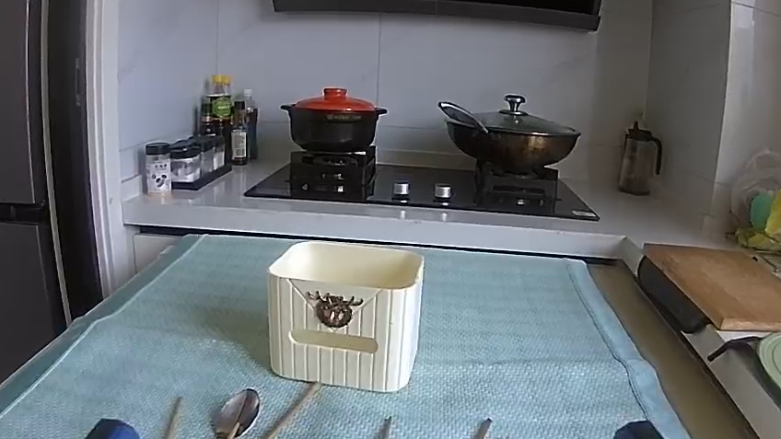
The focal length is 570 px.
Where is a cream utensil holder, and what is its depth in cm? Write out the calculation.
Position in the image: (343, 306)
Edges: (268, 307), (418, 323)
Size in the image = √((418 - 268)² + (323 - 307)²) = 151 px
Physical size ≈ 16.2 cm
Depth = focal length × physical size / size in the image = 570 × 16.2 / 151 = 61.2 cm
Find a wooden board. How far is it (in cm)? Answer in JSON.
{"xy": [728, 284], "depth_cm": 72.4}
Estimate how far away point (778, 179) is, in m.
0.930
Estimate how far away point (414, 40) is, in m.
1.496
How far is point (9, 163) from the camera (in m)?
1.056
